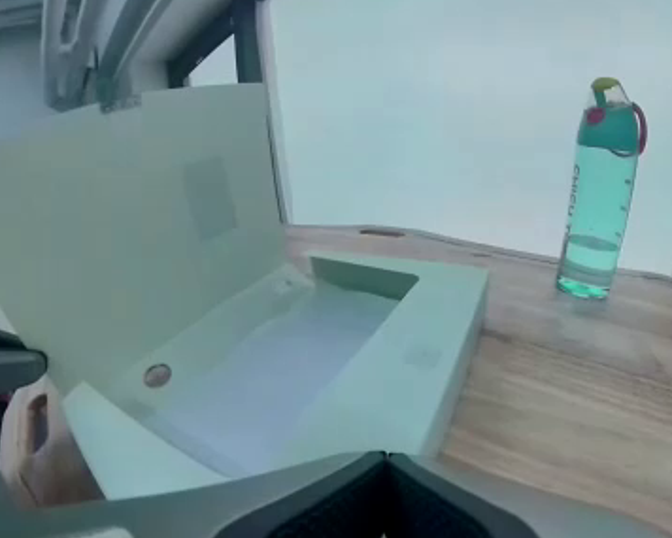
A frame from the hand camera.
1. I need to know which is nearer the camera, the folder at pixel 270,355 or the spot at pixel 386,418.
spot at pixel 386,418
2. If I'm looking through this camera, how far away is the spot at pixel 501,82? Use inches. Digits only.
25.0
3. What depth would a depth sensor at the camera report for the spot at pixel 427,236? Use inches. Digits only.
23.1
